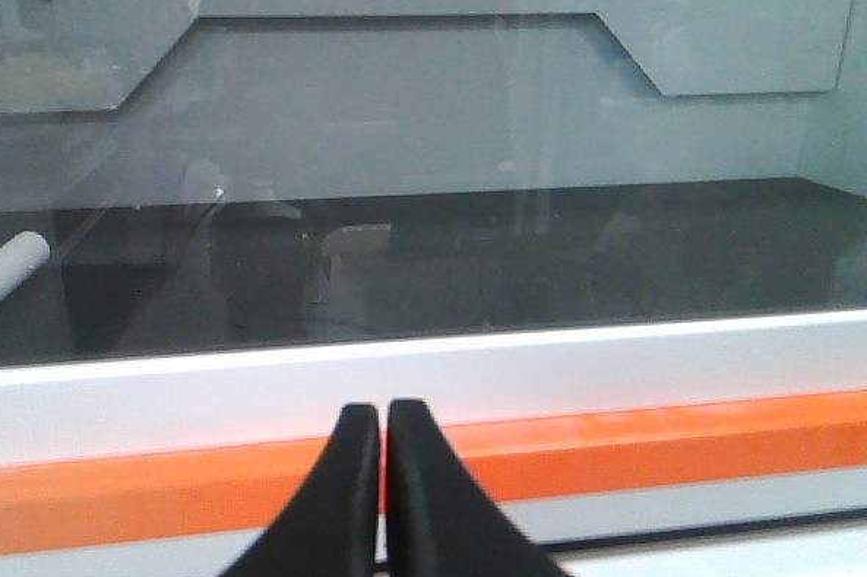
Is the orange bar seen at (138,497) to the gripper's left or to its right? Answer: Left for the orange bar seen at (138,497).
what's the forward distance to the orange bar seen at (138,497) from the fingertips along the approach axis
I need it in mm. Answer: About 112 millimeters along the axis.
How much up-down offset separates the orange bar seen at (138,497) from the TCP's approach line in the tool frame (mm)? Answer: I'd say 100 millimeters down.
